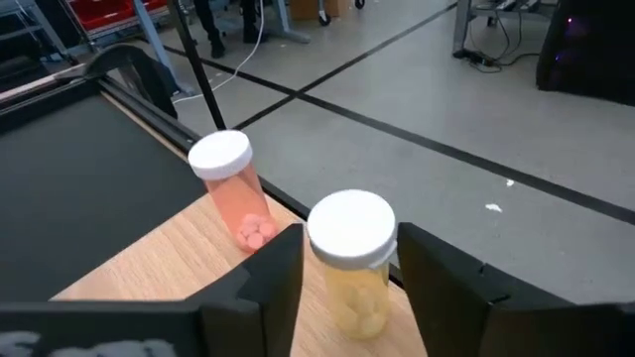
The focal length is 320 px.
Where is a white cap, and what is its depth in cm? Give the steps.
Position in the image: (351, 226)
Opposite edges: (308, 231), (395, 227)
Size in the image = √((395 - 308)² + (231 - 227)²) = 87 px
True size ≈ 2.7 cm
Depth = focal length × true size / size in the image = 320 × 2.7 / 87 = 9.9 cm
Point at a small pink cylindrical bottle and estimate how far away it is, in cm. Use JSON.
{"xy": [219, 157], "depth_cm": 13.5}
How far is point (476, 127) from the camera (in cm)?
167.8
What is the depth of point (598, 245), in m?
1.10
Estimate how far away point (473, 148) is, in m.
1.56
